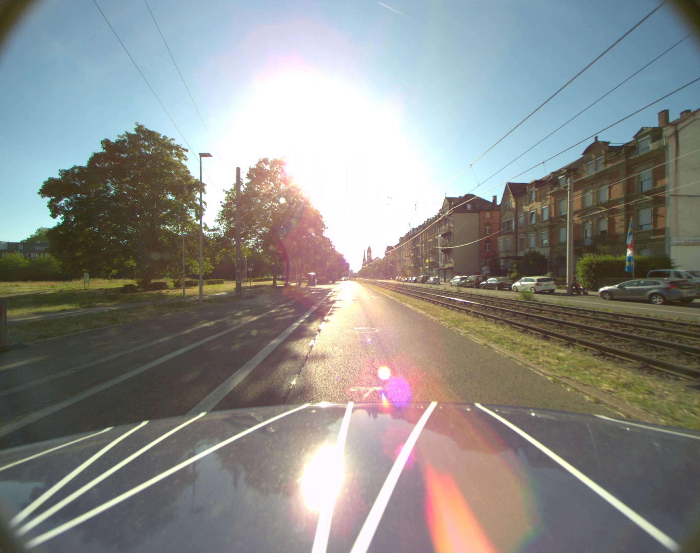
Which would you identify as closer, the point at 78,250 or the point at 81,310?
the point at 81,310

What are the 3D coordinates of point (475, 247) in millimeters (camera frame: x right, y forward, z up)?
(26020, 51723, 6685)

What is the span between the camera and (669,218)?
71.1ft

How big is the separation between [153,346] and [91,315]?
7.26m

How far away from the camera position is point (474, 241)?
51683 mm

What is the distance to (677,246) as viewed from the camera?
71.1 feet

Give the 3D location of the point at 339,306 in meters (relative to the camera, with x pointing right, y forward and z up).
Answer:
(-0.68, 13.82, -1.50)

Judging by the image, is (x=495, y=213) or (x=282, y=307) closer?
(x=282, y=307)

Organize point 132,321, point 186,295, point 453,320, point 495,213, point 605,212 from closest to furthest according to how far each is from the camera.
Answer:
1. point 453,320
2. point 132,321
3. point 186,295
4. point 605,212
5. point 495,213

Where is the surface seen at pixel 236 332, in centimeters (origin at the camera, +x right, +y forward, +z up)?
(-375, 803, -174)

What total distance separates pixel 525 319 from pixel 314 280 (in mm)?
40329

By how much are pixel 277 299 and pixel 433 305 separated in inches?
473

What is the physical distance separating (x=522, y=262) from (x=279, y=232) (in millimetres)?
32845

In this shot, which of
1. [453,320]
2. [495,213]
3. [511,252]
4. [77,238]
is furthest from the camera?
[495,213]

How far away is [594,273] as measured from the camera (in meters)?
22.1

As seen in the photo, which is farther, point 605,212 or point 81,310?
point 605,212

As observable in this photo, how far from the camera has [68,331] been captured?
7.47 m

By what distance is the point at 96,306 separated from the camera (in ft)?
41.7

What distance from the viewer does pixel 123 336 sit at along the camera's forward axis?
719cm

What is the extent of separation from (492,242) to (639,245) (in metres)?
28.0

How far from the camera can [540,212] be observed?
1423 inches

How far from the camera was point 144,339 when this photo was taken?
685 cm

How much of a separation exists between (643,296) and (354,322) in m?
17.9
